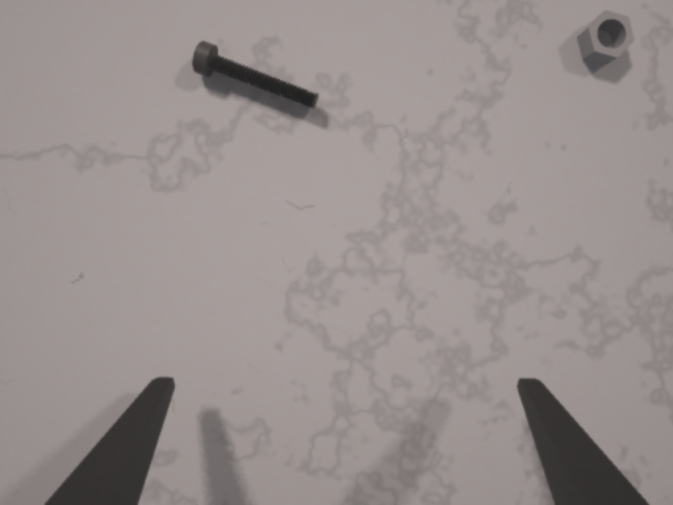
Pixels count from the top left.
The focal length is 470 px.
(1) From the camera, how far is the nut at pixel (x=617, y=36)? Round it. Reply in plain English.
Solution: Its depth is about 0.15 metres.
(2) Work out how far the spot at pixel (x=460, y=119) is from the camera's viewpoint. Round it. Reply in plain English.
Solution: I'd estimate 0.15 metres.
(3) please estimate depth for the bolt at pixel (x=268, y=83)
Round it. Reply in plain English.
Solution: I'd say 0.14 metres.
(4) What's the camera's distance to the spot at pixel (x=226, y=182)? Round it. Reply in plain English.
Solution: The spot at pixel (x=226, y=182) sits about 0.15 metres away.
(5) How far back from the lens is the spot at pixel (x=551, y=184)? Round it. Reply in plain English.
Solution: Somewhere near 0.15 metres.
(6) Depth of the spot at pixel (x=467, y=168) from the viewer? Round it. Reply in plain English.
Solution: The spot at pixel (x=467, y=168) sits about 0.15 metres away.
